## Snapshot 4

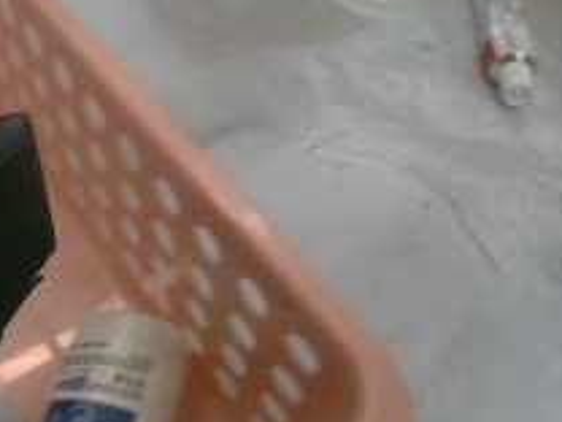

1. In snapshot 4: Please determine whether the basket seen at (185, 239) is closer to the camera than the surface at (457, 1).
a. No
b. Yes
b
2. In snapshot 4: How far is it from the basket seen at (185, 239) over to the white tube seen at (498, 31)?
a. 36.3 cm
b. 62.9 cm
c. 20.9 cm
c
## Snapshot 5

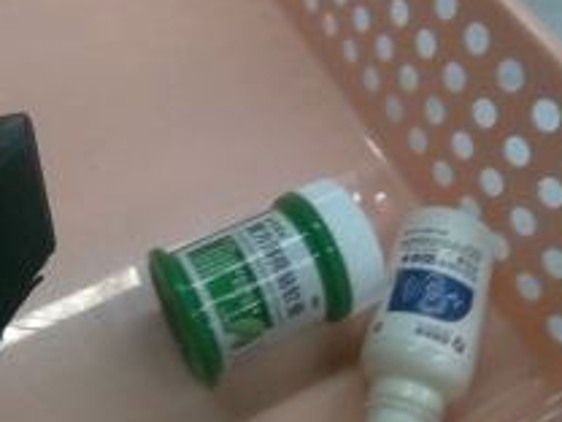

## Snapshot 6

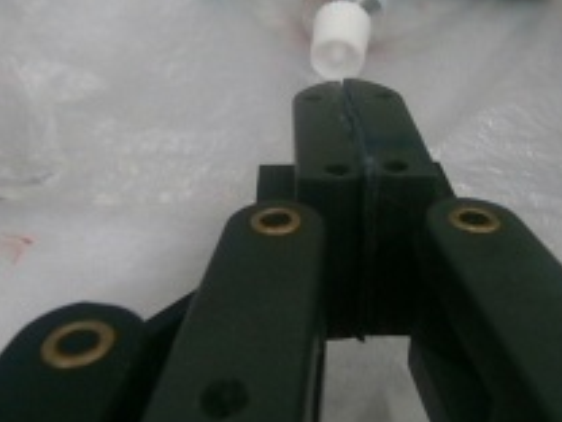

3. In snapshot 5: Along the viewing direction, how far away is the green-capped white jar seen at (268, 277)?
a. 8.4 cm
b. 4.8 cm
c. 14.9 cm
c
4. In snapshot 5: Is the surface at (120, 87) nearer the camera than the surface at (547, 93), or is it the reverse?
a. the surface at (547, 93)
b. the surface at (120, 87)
a
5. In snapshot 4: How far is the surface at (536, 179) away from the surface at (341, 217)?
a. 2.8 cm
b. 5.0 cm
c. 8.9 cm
c
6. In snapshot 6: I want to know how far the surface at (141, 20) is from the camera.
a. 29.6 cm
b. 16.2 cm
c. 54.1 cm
b
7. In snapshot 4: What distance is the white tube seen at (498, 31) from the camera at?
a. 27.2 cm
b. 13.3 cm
a
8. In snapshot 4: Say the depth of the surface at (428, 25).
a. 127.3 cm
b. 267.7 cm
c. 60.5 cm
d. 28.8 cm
d
